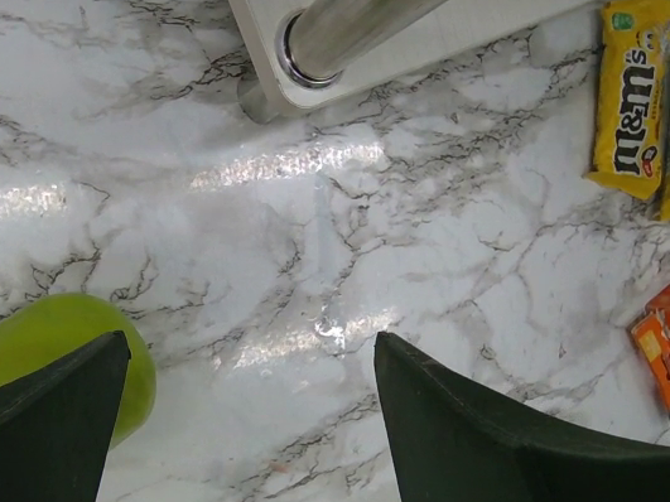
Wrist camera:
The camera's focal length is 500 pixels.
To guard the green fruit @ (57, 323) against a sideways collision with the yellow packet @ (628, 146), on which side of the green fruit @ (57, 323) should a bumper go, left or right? right
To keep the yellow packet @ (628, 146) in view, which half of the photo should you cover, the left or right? left
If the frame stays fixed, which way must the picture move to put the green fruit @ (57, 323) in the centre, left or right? right
